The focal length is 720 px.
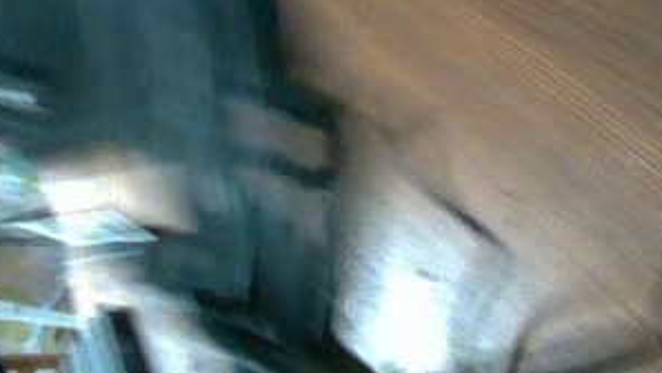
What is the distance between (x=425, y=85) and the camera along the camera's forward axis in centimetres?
36.2

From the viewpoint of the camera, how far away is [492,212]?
0.31m

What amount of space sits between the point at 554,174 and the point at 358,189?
11.9 centimetres

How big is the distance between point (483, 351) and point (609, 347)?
0.06 meters

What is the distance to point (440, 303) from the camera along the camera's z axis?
313mm

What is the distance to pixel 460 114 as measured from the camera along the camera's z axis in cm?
33.8

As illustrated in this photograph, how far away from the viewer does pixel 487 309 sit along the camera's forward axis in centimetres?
29.3

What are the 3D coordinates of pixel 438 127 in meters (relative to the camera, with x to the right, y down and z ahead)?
(0.052, -0.028, 0.346)

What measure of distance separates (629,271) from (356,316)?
5.68 inches

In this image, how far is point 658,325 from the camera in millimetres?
235

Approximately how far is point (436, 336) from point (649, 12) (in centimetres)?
15.9

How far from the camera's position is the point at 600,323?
0.25 meters

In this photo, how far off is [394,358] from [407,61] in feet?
0.50

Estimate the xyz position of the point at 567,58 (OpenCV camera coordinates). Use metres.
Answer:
(0.100, -0.054, 0.298)

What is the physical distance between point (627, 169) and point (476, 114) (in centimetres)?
8.6

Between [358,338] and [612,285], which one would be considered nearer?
[612,285]

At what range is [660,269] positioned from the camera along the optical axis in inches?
9.45

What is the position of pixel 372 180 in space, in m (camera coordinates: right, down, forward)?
(0.022, -0.003, 0.373)

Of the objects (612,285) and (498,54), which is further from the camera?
(498,54)

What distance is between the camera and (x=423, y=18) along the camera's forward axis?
1.242 feet
